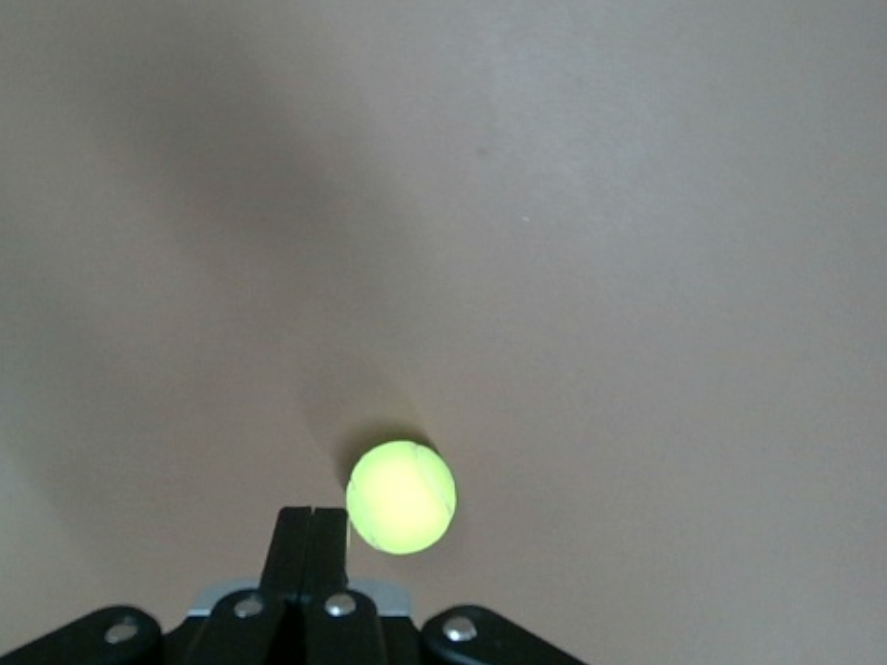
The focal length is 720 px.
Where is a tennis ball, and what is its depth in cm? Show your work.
Location: (401, 500)
Edges: (401, 442), (401, 554)
Apparent size = 554 - 442 = 112 px
Actual size: about 6.4 cm
Depth = focal length * actual size / apparent size = 720 * 6.4 / 112 = 41.1 cm
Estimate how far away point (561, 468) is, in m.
0.444
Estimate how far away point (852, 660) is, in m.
0.479
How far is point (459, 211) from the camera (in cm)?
39.7
